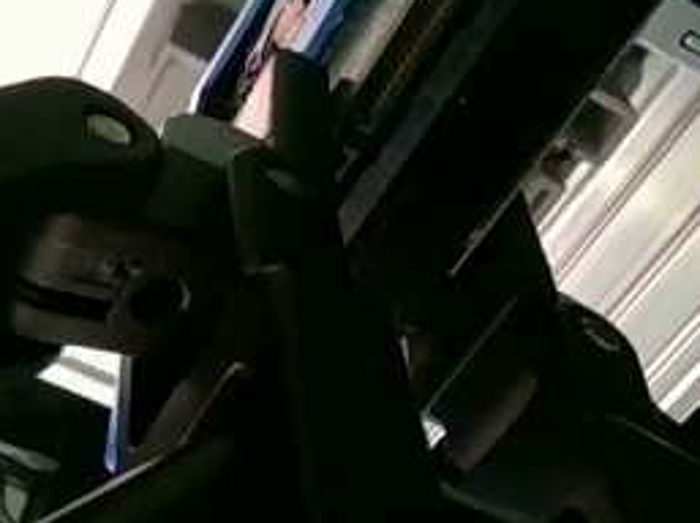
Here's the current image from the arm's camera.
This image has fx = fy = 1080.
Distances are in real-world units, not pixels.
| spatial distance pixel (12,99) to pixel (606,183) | 45 centimetres. |
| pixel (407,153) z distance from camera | 13 centimetres. |
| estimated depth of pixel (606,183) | 53 centimetres. |
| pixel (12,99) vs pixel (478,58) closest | Pixel (12,99). |
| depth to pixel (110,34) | 48 centimetres. |
